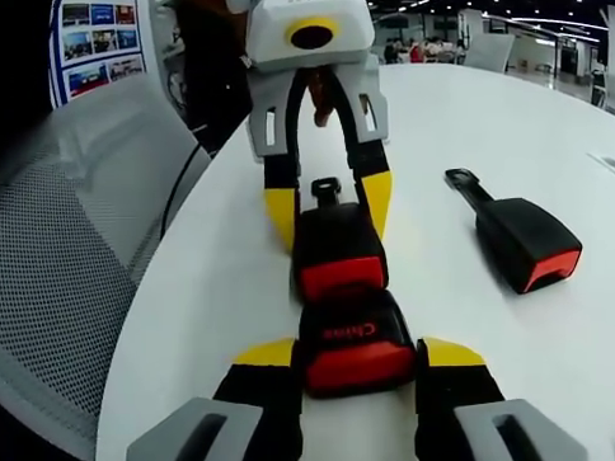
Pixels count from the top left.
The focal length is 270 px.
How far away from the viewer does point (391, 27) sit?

Roughly 196.4 inches.

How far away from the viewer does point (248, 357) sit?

Roughly 3.7 inches.

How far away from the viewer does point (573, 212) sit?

Roughly 6.2 inches.

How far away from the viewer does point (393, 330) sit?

Roughly 4.2 inches.

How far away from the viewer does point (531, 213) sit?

Roughly 5.4 inches.

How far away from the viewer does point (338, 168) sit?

Roughly 12.0 inches.

